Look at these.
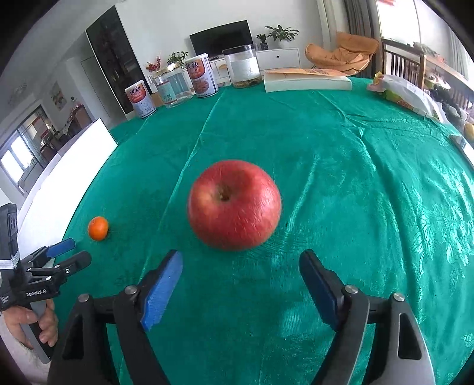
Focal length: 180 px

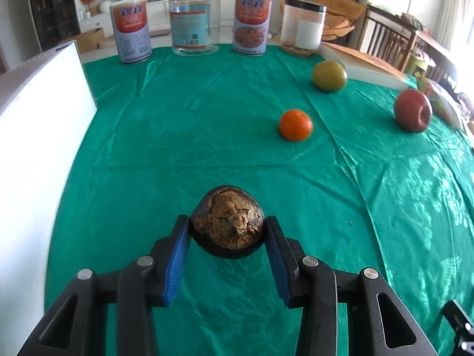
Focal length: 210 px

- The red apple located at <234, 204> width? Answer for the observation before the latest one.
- 0.064 m
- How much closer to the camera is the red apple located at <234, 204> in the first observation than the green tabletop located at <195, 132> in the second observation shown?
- 0.092 m
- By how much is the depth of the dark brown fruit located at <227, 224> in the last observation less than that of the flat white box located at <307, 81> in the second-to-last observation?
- 0.210 m
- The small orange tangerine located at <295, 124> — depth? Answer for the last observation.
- 0.187 m
